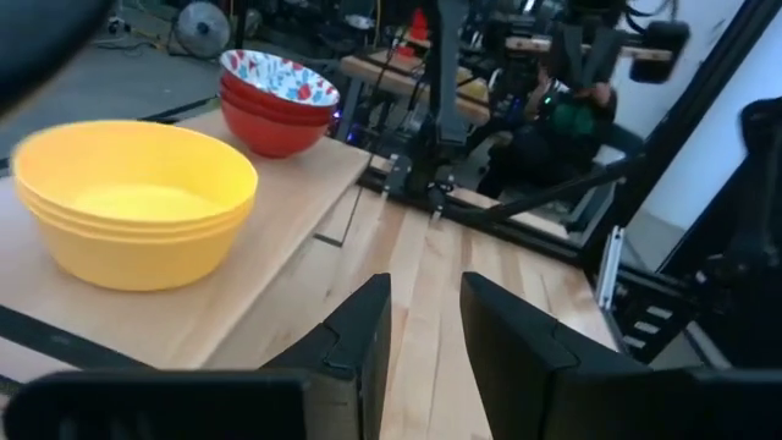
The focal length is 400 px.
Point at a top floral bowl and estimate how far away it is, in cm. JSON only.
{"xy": [270, 72], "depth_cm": 43.5}
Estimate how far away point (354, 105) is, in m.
2.14
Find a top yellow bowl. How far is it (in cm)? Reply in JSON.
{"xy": [131, 172], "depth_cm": 25.8}
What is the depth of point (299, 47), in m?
4.69
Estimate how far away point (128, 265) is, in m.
0.20
